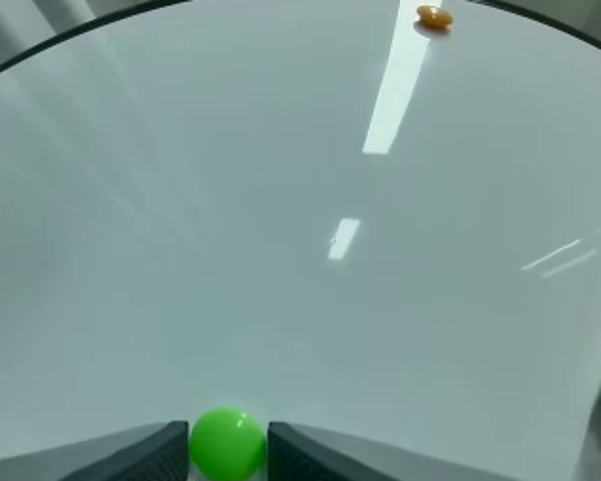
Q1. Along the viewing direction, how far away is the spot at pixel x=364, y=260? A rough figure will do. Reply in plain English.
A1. Close to 5 inches.

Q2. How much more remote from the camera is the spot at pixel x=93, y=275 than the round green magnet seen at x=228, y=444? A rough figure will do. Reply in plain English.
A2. 1 inch behind.

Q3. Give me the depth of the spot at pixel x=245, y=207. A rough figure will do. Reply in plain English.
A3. Its depth is about 5 inches.

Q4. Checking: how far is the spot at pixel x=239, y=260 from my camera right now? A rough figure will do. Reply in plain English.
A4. It's 5 inches away.

